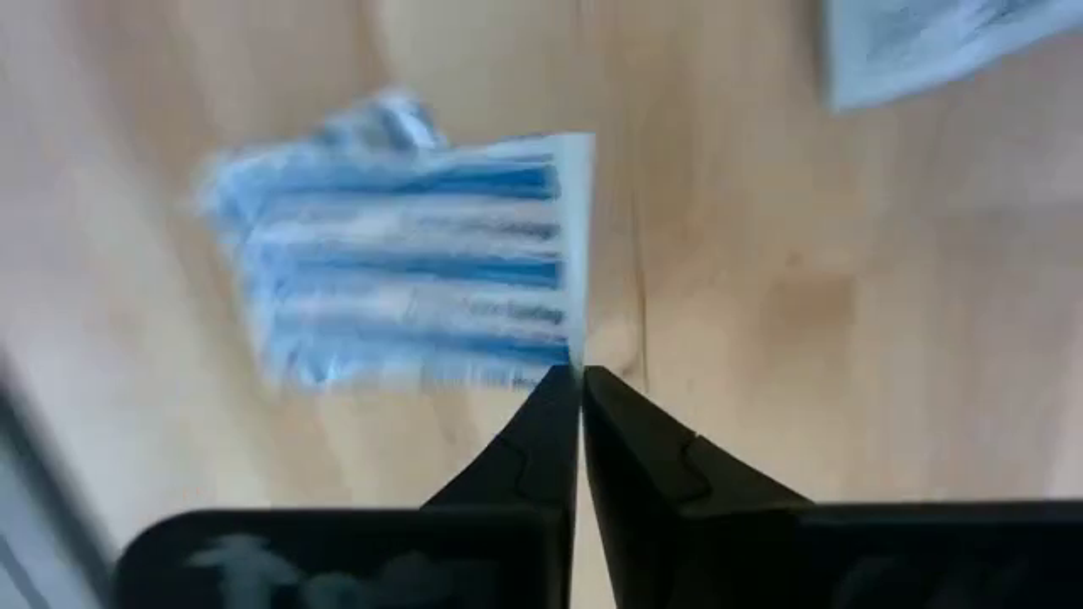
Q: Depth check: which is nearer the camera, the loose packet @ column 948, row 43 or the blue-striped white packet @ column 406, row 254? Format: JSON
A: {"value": "loose packet"}
